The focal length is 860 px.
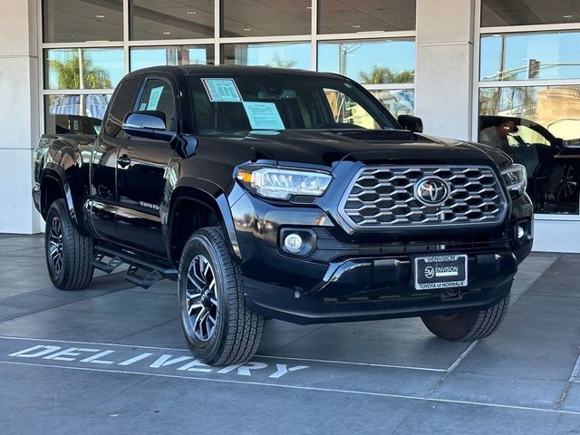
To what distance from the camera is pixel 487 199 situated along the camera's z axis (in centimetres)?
511

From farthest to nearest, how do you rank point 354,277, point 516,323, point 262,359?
point 516,323, point 262,359, point 354,277

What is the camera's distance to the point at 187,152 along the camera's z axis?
5.57 metres

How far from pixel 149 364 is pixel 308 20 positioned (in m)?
7.53

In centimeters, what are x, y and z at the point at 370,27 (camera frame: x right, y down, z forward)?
(108, -256, 1163)

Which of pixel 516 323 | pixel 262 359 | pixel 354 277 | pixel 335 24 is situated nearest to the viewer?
pixel 354 277

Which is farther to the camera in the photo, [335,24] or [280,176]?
[335,24]

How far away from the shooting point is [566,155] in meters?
10.8

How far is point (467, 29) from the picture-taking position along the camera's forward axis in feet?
35.3

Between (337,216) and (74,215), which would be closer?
(337,216)

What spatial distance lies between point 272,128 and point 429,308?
5.61ft

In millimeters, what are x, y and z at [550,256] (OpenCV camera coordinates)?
(3177, 470, 10508)

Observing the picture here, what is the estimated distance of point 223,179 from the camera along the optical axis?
5.04m

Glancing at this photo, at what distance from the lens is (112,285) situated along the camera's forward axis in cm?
868

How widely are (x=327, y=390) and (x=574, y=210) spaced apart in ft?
22.3

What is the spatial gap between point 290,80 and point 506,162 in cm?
182

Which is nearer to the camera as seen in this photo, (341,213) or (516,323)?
(341,213)

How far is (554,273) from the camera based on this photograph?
916 centimetres

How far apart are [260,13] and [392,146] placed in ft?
25.1

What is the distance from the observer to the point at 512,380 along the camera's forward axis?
5113mm

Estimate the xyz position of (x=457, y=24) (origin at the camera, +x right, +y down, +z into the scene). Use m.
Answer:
(2.10, -2.42, 10.82)

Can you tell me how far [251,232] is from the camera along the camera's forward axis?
15.8 feet

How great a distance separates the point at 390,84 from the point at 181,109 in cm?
613
